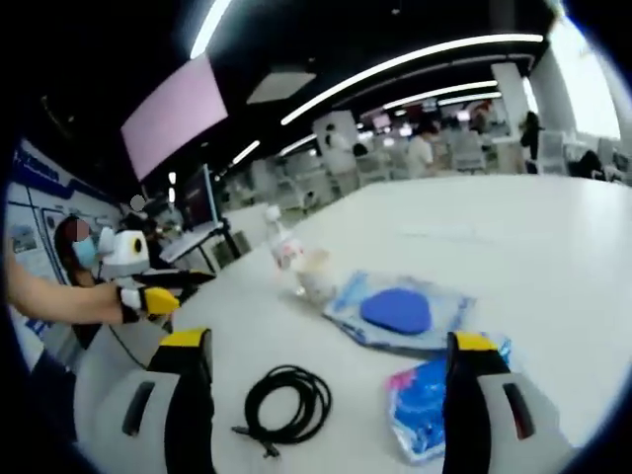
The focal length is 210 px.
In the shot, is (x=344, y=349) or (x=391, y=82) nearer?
(x=344, y=349)

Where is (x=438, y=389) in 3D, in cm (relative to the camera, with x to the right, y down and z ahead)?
(10.7, 14.1, 13.9)

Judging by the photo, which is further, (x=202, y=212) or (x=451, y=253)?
(x=202, y=212)

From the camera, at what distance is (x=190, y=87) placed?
1.631 ft

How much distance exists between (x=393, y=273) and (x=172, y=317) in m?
0.624

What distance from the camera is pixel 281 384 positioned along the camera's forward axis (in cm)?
21.6

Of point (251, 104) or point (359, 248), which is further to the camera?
point (251, 104)

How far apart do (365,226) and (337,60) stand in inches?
137.97

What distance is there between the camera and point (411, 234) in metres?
0.482

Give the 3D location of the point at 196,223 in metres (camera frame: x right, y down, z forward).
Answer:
(-0.618, -0.081, 0.855)

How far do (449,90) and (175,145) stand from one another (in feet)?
17.564

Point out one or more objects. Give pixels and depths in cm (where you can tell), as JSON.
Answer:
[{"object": "cable", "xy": [286, 400]}, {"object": "bag", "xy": [395, 312], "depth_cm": 26.5}, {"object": "cup", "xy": [316, 283], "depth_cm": 33.1}, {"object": "packet", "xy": [427, 407], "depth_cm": 12.2}, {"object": "bottle", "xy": [283, 253], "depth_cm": 37.2}]

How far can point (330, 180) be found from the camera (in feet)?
13.289

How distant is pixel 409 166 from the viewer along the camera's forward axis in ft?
7.230

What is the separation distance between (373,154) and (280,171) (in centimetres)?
283.5

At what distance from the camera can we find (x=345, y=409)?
0.555 feet

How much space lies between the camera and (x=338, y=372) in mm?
219

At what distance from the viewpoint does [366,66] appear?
283.3 centimetres
